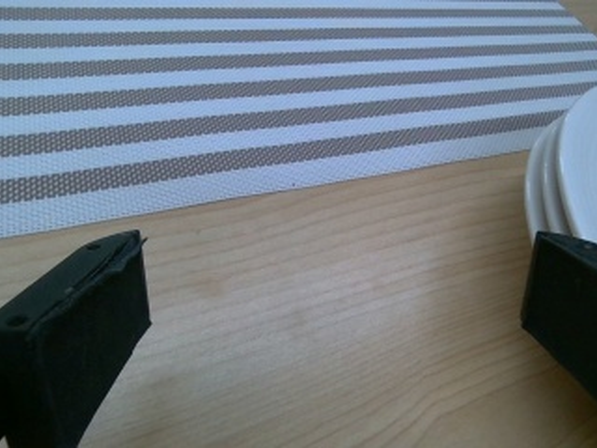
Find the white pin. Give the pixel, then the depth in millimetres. I don't see any white pin in this image.
Give a pixel on the placemat, and its distance along the optical axis in millimetres. x=230, y=103, 197 millimeters
Of the spot at x=456, y=277 and the spot at x=165, y=325, which has the smaller depth? The spot at x=165, y=325.
